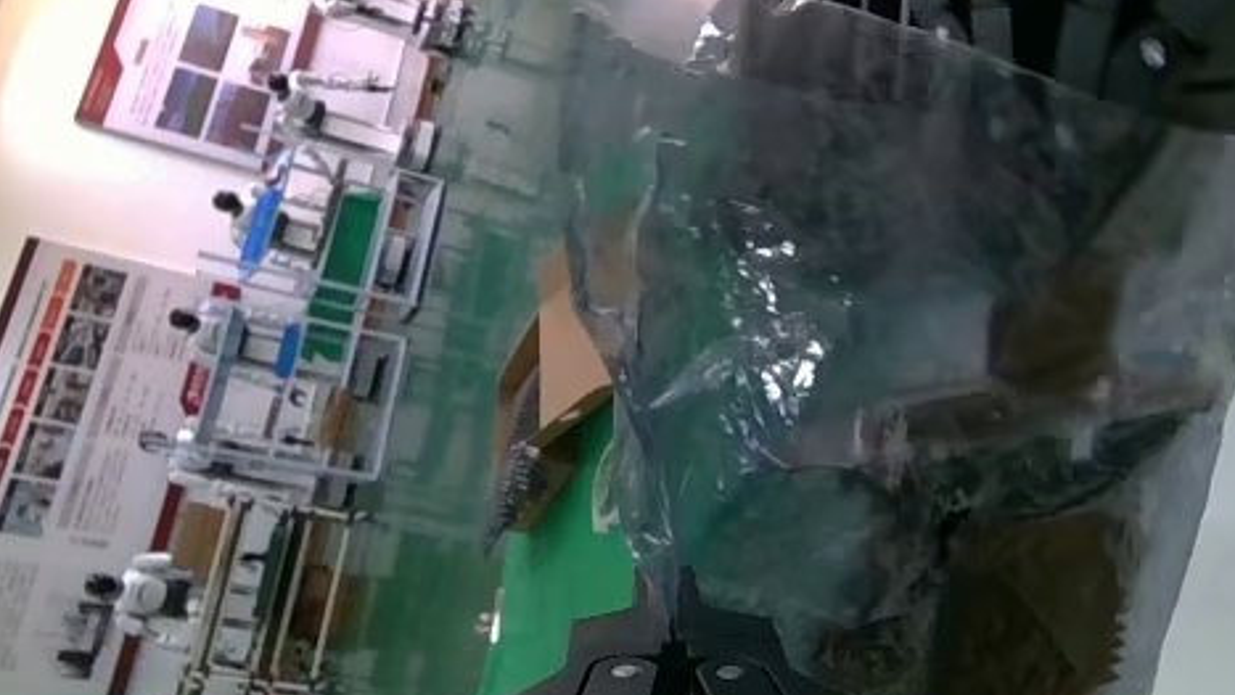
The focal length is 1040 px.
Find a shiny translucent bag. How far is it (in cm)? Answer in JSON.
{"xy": [911, 294], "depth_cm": 19.1}
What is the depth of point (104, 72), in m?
7.235
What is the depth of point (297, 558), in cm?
604.0
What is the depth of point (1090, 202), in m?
0.192
